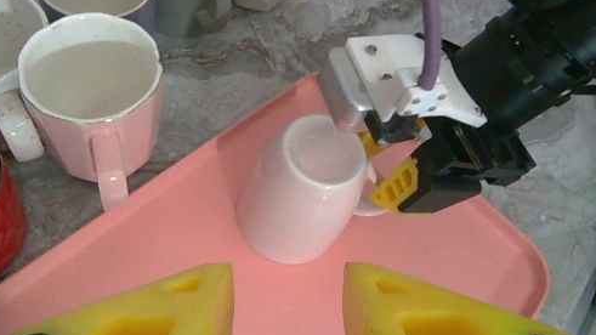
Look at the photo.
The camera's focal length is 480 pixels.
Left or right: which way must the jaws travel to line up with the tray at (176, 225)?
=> Left
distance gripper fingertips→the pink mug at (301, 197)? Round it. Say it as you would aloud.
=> Twenty centimetres
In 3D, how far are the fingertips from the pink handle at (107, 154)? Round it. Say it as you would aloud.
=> Twenty centimetres
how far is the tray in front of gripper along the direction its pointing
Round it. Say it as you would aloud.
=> Twenty-one centimetres
